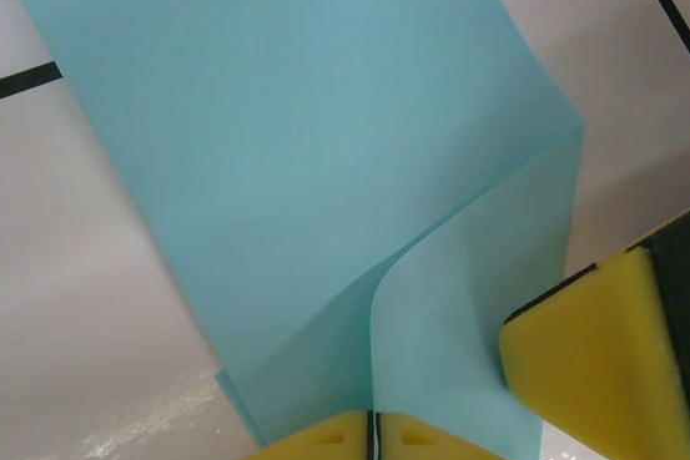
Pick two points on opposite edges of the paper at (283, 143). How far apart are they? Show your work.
Physical span ≈ 9.4 cm
Edge pixels: (145, 216), (511, 24)
Apparent span = √((511 - 145)² + (216 - 24)²) = 413 px
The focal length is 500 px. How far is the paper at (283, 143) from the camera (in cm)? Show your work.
Distance from the camera = focal length · physical span / apparent span = 500 · 9.4 / 413 = 11.4 cm
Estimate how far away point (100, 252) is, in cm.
9.4
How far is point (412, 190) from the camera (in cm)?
10.7
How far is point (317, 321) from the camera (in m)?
0.099
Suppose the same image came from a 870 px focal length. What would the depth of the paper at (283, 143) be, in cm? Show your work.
Distance from the camera = focal length · physical span / apparent span = 870 · 9.4 / 413 = 19.8 cm
